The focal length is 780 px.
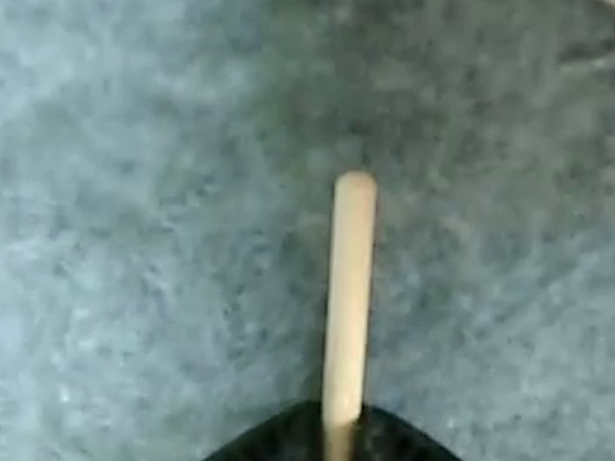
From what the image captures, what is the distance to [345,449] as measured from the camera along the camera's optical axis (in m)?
0.11

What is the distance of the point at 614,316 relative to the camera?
107mm

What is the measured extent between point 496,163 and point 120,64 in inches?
2.16

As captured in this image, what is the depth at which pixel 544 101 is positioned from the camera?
0.346 feet

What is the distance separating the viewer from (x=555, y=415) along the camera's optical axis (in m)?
0.11

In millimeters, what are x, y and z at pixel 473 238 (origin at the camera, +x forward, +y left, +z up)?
(110, -24, -1)

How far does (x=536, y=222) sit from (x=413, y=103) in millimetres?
24

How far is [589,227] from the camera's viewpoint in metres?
0.11

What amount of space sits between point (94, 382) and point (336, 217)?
46mm

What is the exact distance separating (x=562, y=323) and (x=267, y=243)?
0.04 m

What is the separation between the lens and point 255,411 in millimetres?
119

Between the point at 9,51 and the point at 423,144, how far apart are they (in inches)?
2.38

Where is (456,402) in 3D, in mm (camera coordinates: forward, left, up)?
(113, -22, -26)

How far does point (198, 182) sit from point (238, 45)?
20 mm

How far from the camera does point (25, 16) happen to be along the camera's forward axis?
0.12 metres

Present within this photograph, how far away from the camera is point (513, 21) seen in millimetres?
105

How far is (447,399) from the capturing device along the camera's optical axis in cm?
11.3

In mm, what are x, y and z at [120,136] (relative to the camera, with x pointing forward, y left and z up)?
(117, 27, 13)
